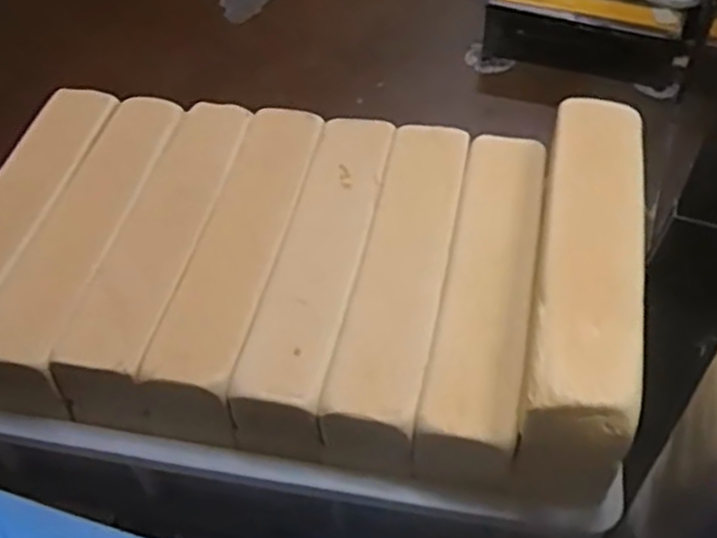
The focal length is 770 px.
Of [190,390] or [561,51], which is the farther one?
[561,51]

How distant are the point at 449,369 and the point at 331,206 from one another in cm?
21.6

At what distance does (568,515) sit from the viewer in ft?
1.98

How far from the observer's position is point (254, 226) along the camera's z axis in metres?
0.73

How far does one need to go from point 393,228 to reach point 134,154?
0.28 metres

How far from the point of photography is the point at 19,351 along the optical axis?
62.5cm

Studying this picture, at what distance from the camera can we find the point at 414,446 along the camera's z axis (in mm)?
602

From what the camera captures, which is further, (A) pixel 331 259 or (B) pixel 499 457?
(A) pixel 331 259

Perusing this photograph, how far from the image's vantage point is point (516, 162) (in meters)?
0.74

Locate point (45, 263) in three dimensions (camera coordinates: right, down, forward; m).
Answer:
(-0.285, -0.005, 0.697)

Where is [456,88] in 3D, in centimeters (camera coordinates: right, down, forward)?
(27.4, -50.7, 214.7)

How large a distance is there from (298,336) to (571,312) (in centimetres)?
22.0

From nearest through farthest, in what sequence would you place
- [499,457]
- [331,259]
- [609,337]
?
1. [609,337]
2. [499,457]
3. [331,259]

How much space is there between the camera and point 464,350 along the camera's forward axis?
0.61m

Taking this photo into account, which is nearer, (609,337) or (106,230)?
(609,337)

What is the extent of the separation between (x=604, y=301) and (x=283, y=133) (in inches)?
15.39

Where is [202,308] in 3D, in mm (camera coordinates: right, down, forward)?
(-134, 34, 659)

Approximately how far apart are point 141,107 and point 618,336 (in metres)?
0.56

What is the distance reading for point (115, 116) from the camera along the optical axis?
0.82 metres

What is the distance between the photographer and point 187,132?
80.7 cm

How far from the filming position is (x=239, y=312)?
65.3 centimetres

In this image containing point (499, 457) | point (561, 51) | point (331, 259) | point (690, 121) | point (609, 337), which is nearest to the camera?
point (609, 337)

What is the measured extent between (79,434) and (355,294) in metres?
0.27
